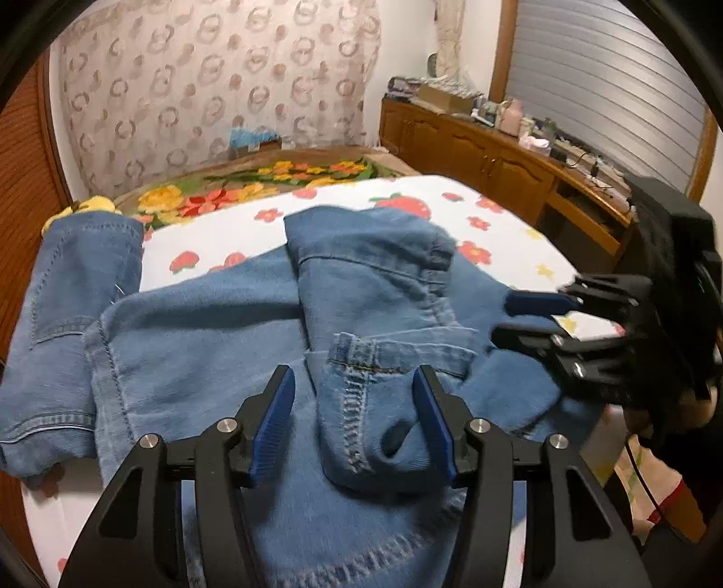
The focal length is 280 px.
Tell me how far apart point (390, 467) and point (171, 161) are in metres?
1.971

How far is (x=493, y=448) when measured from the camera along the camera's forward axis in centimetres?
6.3

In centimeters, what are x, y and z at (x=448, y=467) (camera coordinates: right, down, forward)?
(2.5, 4.3, 6.4)

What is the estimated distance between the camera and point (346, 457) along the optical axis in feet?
0.325

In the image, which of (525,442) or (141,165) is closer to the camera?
(525,442)

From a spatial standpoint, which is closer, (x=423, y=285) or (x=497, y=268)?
(x=423, y=285)

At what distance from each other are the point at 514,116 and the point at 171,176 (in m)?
2.097

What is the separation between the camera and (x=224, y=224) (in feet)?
0.931

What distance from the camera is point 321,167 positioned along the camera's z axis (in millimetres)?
1046

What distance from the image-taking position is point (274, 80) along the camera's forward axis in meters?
1.280

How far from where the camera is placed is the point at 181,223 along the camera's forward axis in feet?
0.924

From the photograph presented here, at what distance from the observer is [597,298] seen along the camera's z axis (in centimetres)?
15.2

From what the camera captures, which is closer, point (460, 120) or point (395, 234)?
point (395, 234)

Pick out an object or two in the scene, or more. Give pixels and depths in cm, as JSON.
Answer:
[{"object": "pants", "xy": [217, 344], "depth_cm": 15.0}]

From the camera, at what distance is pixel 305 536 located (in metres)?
0.086

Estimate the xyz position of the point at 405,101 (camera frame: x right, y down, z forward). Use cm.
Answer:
(33.9, -137.6, 150.5)

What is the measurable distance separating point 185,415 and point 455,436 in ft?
0.413

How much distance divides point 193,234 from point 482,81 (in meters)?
1.970
